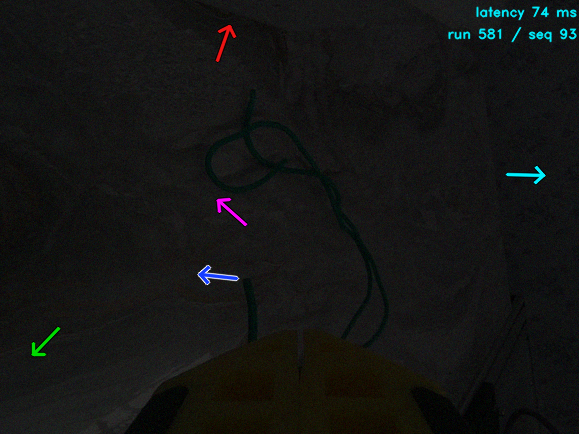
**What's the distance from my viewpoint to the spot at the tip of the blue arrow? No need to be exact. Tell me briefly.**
Around 16 centimeters.

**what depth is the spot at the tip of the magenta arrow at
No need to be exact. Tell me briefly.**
Roughly 17 centimeters from the viewpoint.

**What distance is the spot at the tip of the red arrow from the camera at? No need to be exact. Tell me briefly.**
Approximately 18 centimeters.

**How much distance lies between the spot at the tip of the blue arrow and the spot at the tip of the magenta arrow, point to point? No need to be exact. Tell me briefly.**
My estimate is 4 centimeters.

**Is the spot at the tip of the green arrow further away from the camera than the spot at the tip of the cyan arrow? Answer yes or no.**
No.

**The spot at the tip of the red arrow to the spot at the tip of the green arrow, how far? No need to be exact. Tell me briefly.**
It comes to 17 centimeters.

